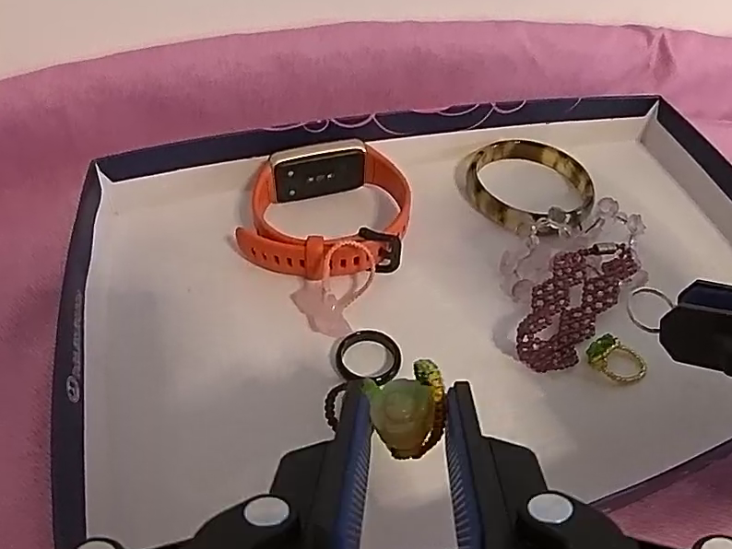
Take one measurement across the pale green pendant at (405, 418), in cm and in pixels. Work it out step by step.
Physical span ≈ 1.8 cm
Opposite edges: (397, 378), (412, 453)
Span in pixels = √((412 - 397)² + (453 - 378)²) = 76 px
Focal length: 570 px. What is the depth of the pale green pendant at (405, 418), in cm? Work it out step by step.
Distance = focal length × physical span / span in pixels = 570 × 1.8 / 76 = 13.5 cm
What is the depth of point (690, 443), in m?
0.178
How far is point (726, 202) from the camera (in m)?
0.256
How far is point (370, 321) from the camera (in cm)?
20.7
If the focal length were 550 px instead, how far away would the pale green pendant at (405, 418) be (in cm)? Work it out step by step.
Distance = focal length × physical span / span in pixels = 550 × 1.8 / 76 = 13.0 cm
